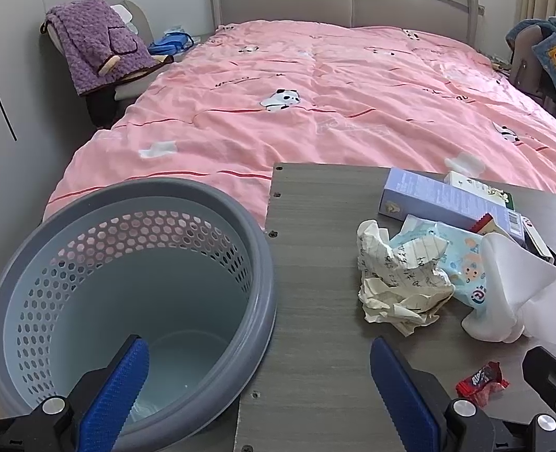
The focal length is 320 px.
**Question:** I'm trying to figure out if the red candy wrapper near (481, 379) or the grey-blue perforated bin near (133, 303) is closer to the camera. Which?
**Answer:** the red candy wrapper

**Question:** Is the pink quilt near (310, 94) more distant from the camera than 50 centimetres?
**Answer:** yes

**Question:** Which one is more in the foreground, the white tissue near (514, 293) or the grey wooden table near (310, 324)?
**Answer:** the white tissue

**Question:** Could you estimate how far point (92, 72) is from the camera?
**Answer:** 108.7 centimetres

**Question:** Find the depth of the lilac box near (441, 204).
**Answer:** 26.8 centimetres

